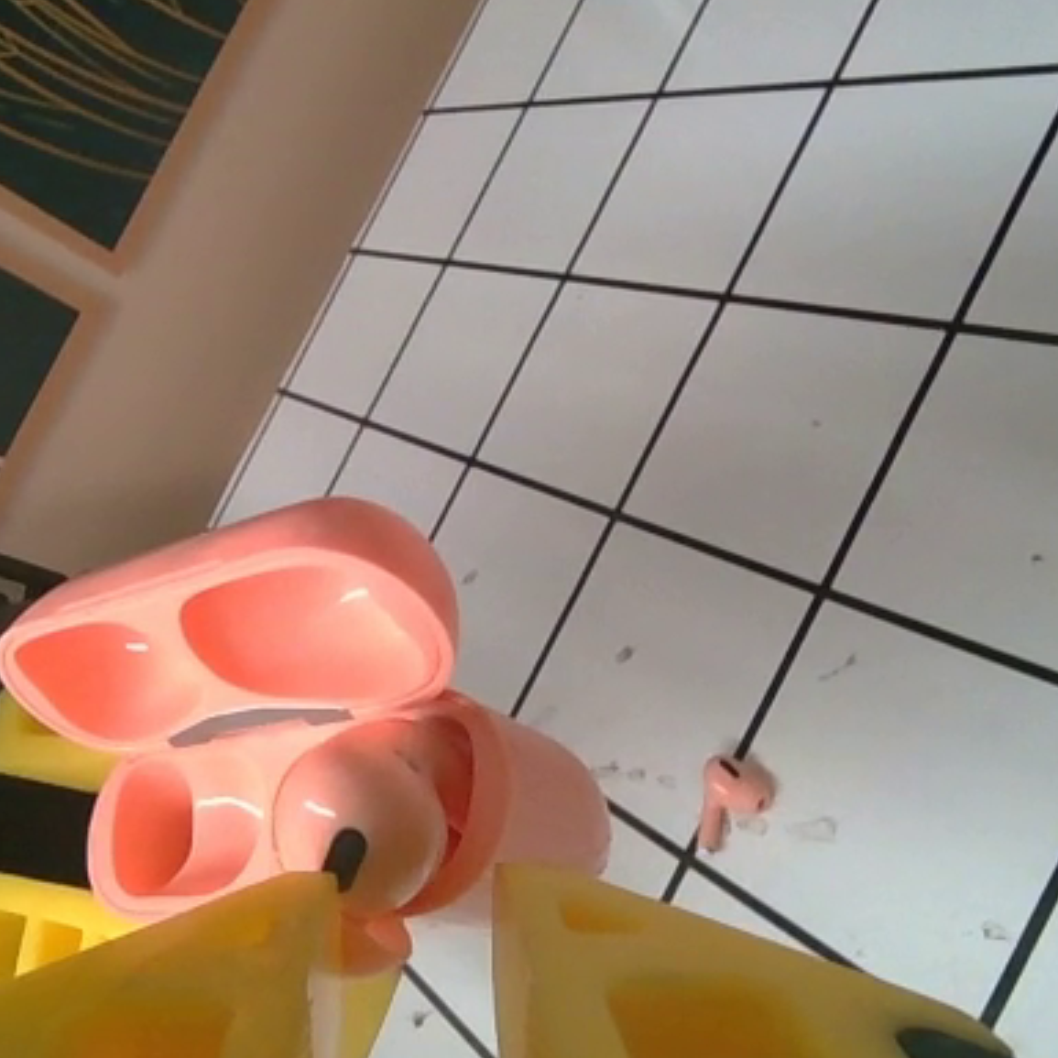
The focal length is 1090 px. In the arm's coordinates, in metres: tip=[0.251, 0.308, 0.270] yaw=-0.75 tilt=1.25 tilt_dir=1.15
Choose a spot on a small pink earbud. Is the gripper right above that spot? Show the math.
Small pink earbud: pixel (735, 787)
Spot straight below the gripper: right of the picture
Gap right in the picture ≈ -0.089 m
Gap up in the picture ≈ 0.114 m
Picture right, in the arm's axes = (cos(yaw), sin(yaw)) = (cos(-0.75), sin(-0.75)) = (0.732, -0.682)
Picture up, in the arm's axes = (-sin(yaw), cos(yaw)) = (0.682, 0.732)
Move = gap right * picture right + gap up * picture up = -0.089 * (0.732, -0.682) + 0.114 * (0.682, 0.732) = (0.013, 0.144) m
Target = tip + move = (0.251, 0.308) + (0.013, 0.144) = (0.264, 0.452) m
Length of the move = sqrt(0.013^2 + 0.144^2) = 0.145 m
Lined up (within 0.02 m)? 0.145 >= 0.02, so no
